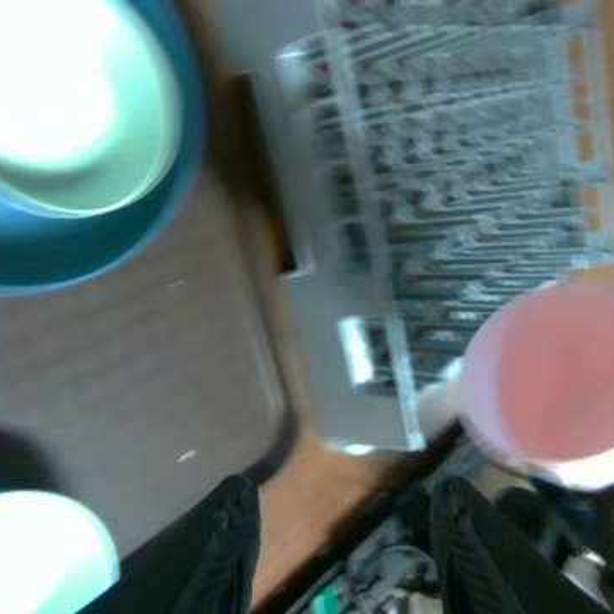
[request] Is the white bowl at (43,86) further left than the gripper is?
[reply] yep
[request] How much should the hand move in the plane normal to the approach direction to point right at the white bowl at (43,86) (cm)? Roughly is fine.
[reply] left by 16 cm and up by 5 cm
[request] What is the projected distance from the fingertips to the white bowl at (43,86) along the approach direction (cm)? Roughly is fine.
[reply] 25 cm
